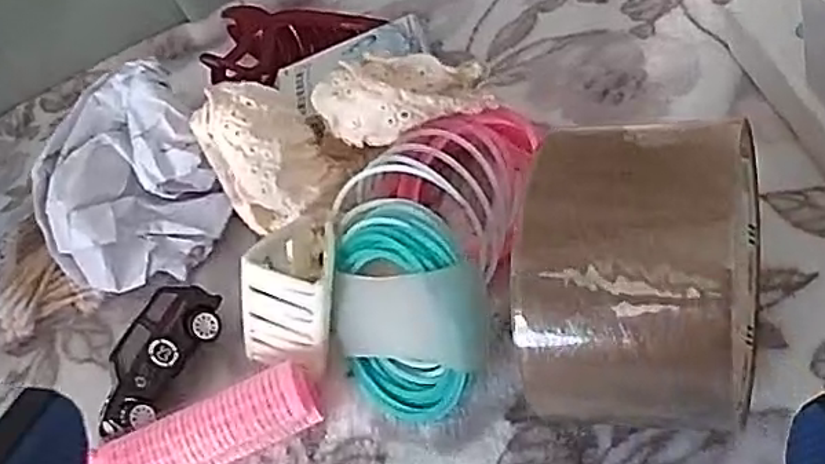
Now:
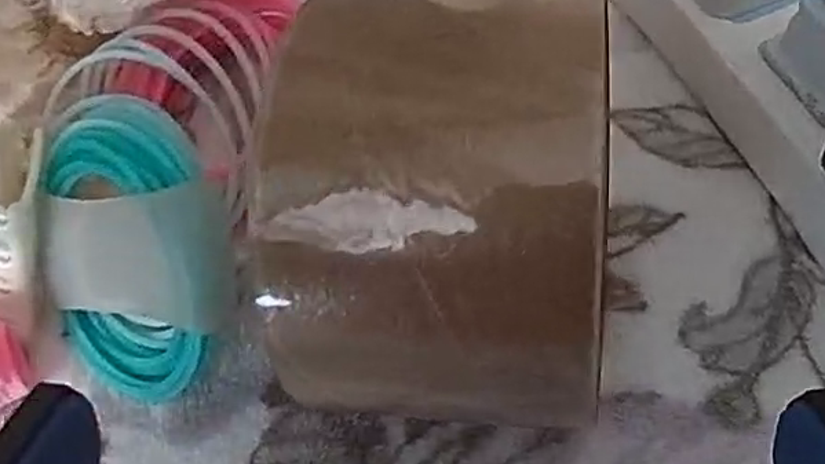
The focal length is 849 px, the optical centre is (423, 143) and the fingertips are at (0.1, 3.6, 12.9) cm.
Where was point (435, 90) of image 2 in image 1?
[630, 203]
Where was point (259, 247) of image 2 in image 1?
[518, 311]
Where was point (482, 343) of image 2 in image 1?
[665, 375]
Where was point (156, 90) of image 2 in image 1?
[421, 193]
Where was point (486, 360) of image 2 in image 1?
[668, 386]
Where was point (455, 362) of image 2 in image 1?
[647, 388]
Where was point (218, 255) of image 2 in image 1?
[477, 315]
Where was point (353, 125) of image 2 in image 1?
[576, 228]
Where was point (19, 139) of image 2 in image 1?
[311, 230]
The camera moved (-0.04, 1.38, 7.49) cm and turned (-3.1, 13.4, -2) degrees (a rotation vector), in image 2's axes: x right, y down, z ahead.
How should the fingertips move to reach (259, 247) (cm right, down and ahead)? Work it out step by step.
In image 1: (518, 311)
Lens distortion: too large to triangulate
Depth by eye ≈ 13.8 cm
Right of the camera = (x - centre x) · depth / focal length = (259 - 423) · 13.8 / 849 = -2.7 cm
Down from the camera = (y - centre y) · depth / focal length = (247 - 143) · 13.8 / 849 = 1.7 cm
From the fingertips = (right, down, depth) - fingertips = (-2.7, 1.7, 13.8) - (0.1, 3.6, 12.9) = (-2.8, -1.9, 0.9) cm
Between the fingers? maybe
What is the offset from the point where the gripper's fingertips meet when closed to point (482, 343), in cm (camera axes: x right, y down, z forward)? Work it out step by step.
In image 1: (665, 375)
Lens distortion: too large to triangulate
Depth by eye ≈ 13.5 cm
Right of the camera = (x - centre x) · depth / focal length = (482 - 423) · 13.5 / 849 = 0.9 cm
Down from the camera = (y - centre y) · depth / focal length = (343 - 143) · 13.5 / 849 = 3.2 cm
From the fingertips = (right, down, depth) - fingertips = (0.9, 3.2, 13.5) - (0.1, 3.6, 12.9) = (0.8, -0.4, 0.6) cm
Between the fingers? maybe
